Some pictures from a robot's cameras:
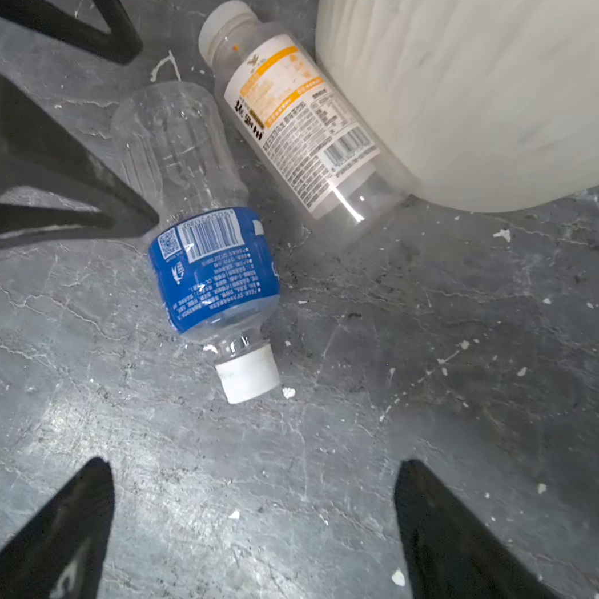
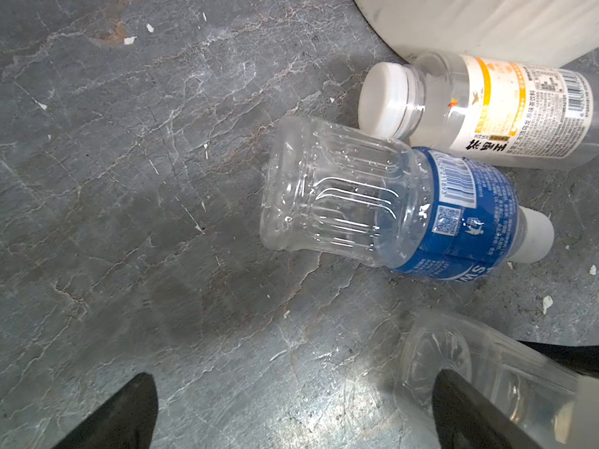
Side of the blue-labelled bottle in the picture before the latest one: left.
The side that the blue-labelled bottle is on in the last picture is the right.
